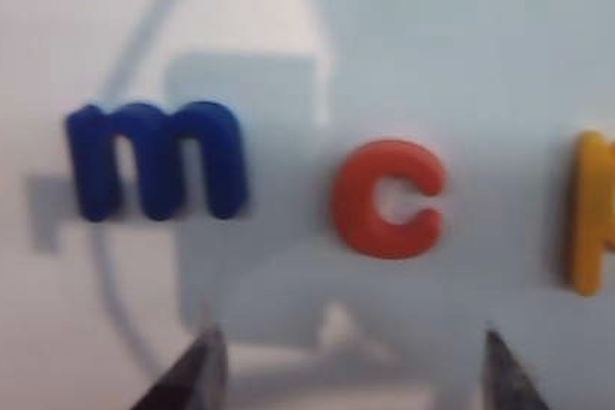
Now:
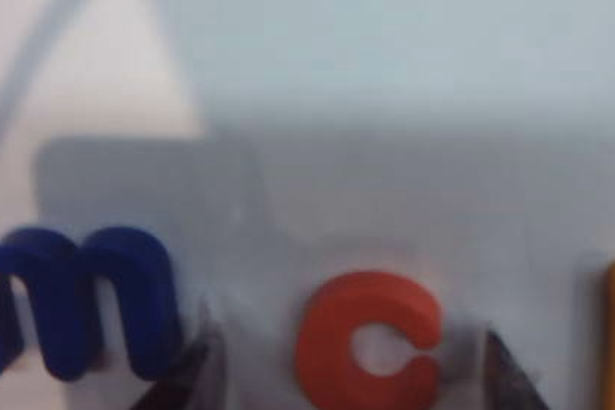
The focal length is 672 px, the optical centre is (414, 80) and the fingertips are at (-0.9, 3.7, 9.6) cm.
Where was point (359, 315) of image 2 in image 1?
[382, 166]
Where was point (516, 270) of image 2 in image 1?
[504, 138]
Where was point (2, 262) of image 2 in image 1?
[115, 124]
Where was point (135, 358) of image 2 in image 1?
[212, 203]
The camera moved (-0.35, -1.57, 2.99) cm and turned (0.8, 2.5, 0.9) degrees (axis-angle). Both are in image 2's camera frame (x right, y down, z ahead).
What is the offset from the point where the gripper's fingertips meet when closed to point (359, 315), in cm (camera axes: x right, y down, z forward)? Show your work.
In image 1: (382, 166)
Lens distortion: small
With the camera's turn undone = (382, 166) rotated by (-0.8, -2.5, -0.9) degrees = (354, 177)
Parallax in y = 177 - 315 = -138 px
Pixels from centre = 177 - 80 = 97 px
Depth = (focal length * move down - pixels from centre * move ahead) / parallax = (672 * (-1.57) - 97 * 2.99) / (-138) = (-1055.04 - 290.03) / (-138) = -1345.07 / (-138) = 9.7 cm
Right of the camera = (x - centre x) * depth / focal length = (359 - 414) * 9.7 / 672 = -0.8 cm
Down from the camera = (y - centre y) * depth / focal length = (315 - 80) * 9.7 / 672 = 3.4 cm
From the fingertips = (right, down, depth) - fingertips = (-0.8, 3.4, 9.7) - (-0.9, 3.7, 9.6) = (0.1, -0.3, 0.1) cm
Would the fingertips close on that exact spot? yes
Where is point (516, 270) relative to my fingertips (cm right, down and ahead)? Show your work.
In image 1: (504, 138)
Lens distortion: small
With the camera's turn undone = (504, 138) rotated by (-0.8, -2.5, -0.9) degrees = (475, 146)
Parallax in y = 146 - 270 = -124 px
Pixels from centre = 146 - 80 = 66 px
Depth = (focal length * move down - pixels from centre * move ahead) / parallax = (672 * (-1.57) - 66 * 2.99) / (-124) = (-1055.04 - 197.34) / (-124) = -1252.38 / (-124) = 10.1 cm
Right of the camera = (x - centre x) * depth / focal length = (516 - 414) * 10.1 / 672 = 1.5 cm
Down from the camera = (y - centre y) * depth / focal length = (270 - 80) * 10.1 / 672 = 2.9 cm
From the fingertips = (right, down, depth) - fingertips = (1.5, 2.9, 10.1) - (-0.9, 3.7, 9.6) = (2.4, -0.8, 0.5) cm
Would the fingertips close on that exact spot? maybe
